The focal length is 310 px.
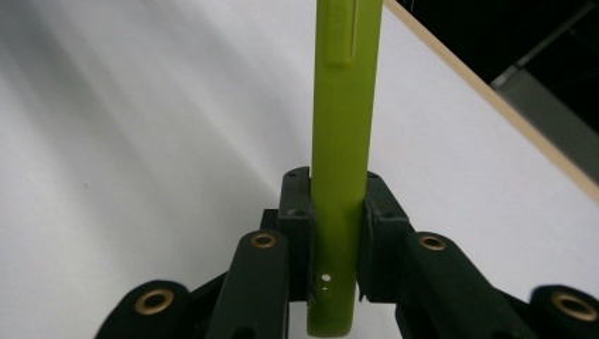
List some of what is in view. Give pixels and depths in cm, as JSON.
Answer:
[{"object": "green phone case", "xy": [342, 175], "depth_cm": 8.0}]

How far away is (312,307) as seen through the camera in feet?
0.30

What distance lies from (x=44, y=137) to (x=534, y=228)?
0.34m

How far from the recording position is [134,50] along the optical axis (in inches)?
7.62

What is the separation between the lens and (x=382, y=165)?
22.2cm

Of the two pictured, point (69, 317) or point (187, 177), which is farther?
point (187, 177)

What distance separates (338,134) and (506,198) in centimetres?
24.6

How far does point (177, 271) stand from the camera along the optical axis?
0.448ft

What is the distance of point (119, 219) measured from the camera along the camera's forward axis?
139 millimetres

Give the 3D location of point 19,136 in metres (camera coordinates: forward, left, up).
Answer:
(0.141, 0.130, 0.015)

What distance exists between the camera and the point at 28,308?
0.11 m

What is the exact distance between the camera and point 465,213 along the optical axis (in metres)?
0.23

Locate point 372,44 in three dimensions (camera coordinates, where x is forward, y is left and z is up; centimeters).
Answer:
(7.2, -1.7, 2.9)

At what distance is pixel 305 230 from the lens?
75 mm

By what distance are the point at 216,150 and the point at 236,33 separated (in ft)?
0.38

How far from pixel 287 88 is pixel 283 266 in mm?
185

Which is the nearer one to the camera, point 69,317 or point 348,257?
point 348,257
